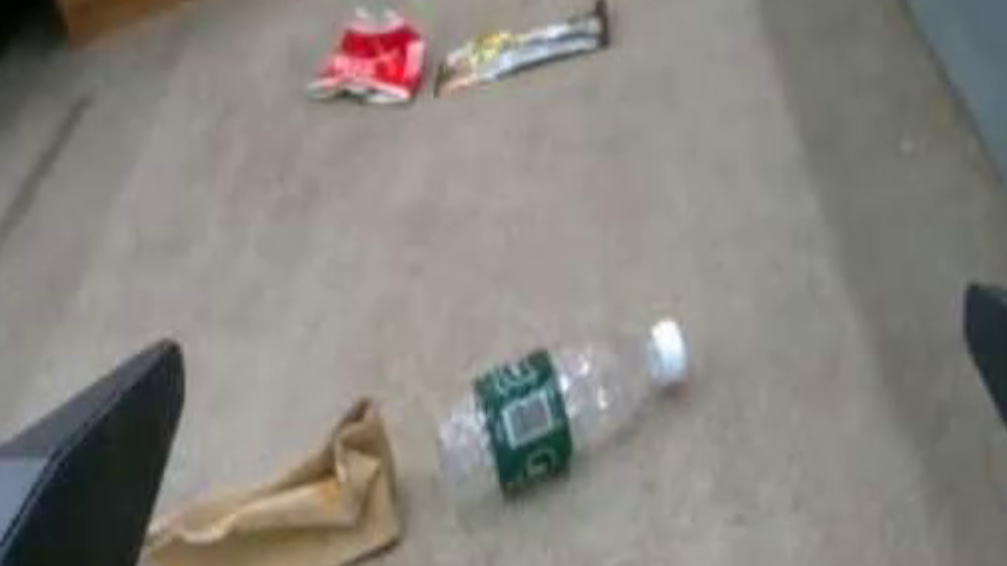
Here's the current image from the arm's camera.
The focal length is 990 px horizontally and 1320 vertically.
Out of the red-white snack packet at x=376, y=65 and the brown paper bag at x=230, y=555, the one further from the camera is the red-white snack packet.
At full length, the bottle at x=542, y=409 measures close to 17.8 cm.
Taking depth into account, the bottle at x=542, y=409 and the red-white snack packet at x=376, y=65 are 63.6 cm apart.
